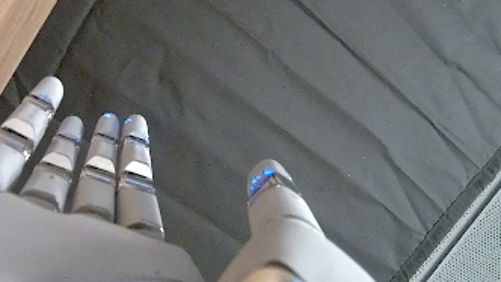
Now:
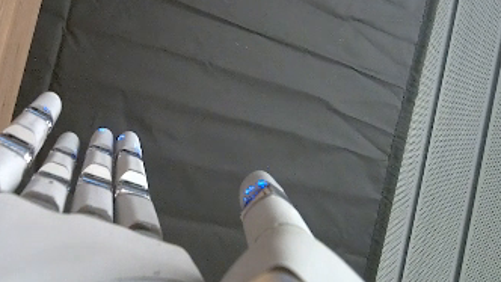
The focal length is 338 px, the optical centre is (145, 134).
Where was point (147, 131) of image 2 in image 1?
[177, 100]
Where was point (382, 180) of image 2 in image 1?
[409, 253]
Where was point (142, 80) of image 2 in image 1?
[192, 42]
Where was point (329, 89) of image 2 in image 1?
[394, 135]
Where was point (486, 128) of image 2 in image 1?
out of view
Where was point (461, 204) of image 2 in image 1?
out of view
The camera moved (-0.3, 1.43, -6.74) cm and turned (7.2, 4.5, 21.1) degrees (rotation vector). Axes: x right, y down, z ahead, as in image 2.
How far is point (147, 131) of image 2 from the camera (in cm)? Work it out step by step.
Same point in image 1: (177, 100)
Lens distortion: small
With the camera's turn undone = (177, 100) rotated by (-7.2, -4.5, -21.1) degrees = (144, 137)
Disparity in y = 137 − 131 = 6 px, too small to triangulate
Estimated depth ≈ 63.9 cm
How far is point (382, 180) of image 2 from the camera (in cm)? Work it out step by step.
Same point in image 1: (409, 253)
Lens distortion: small, but non-square pixels can throw off triangulation
Estimated depth ≈ 75.0 cm
